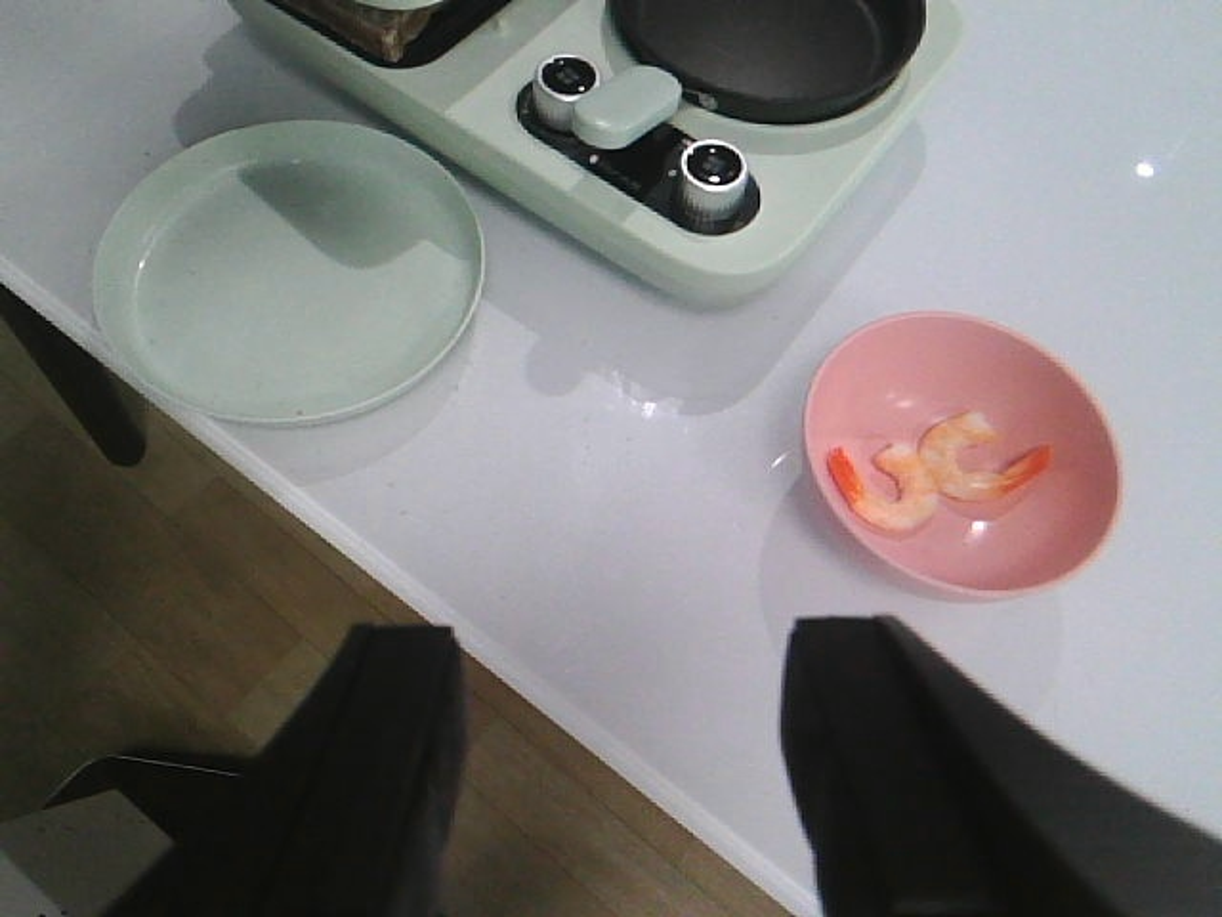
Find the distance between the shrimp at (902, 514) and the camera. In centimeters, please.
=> approximately 42.7 centimeters
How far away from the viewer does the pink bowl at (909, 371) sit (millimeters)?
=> approximately 438 millimeters
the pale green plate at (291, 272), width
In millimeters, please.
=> approximately 182 millimeters
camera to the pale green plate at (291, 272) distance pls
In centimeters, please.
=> approximately 47.4 centimeters
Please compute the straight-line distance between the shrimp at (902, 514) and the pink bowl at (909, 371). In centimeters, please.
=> approximately 6.7 centimeters
